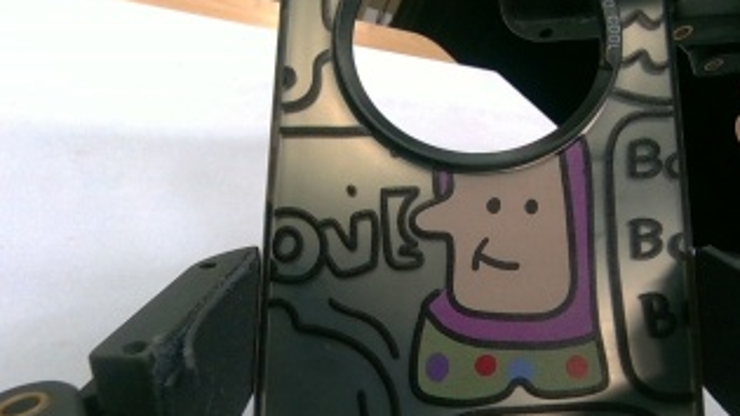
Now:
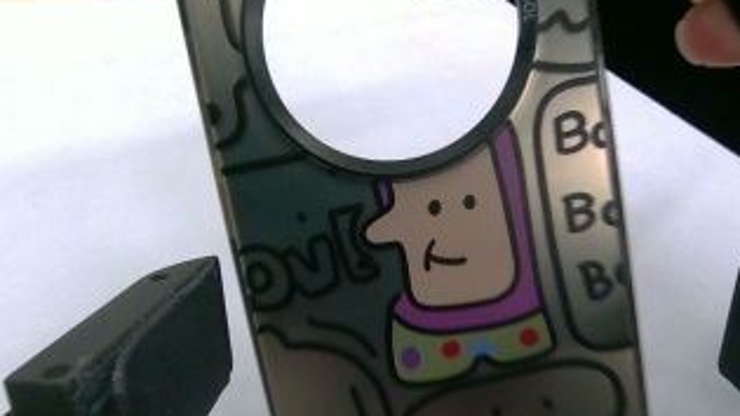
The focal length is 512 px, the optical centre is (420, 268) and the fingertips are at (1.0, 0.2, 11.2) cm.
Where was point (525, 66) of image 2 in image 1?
[683, 60]
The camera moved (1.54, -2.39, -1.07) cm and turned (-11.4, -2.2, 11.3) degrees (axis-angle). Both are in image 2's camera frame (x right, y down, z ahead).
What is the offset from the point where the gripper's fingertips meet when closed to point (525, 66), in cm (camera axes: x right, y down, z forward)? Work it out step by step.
Same point in image 1: (683, 60)
Lens distortion: small
Corrected for the turn = (683, 60) rotated by (11.4, 2.2, -11.3) degrees = (679, -136)
Shift in y = -136 - 66 = -202 px
Pixels from centre = -136 - 268 = -404 px
Depth = (focal length * move down - pixels from centre * move ahead) / shift = (512 * (-2.39) - (-404) * (-1.07)) / (-202) = (-1223.68 - 432.28) / (-202) = -1655.96 / (-202) = 8.2 cm
Right of the camera = (x - centre x) * depth / focal length = (525 - 420) * 8.2 / 512 = 1.7 cm
Down from the camera = (y - centre y) * depth / focal length = (66 - 268) * 8.2 / 512 = -3.2 cm
Offset = (right, down, depth) - fingertips = (1.7, -3.2, 8.2) - (1.0, 0.2, 11.2) = (0.7, -3.4, -3.0) cm
Is that point where the fingertips would close? no
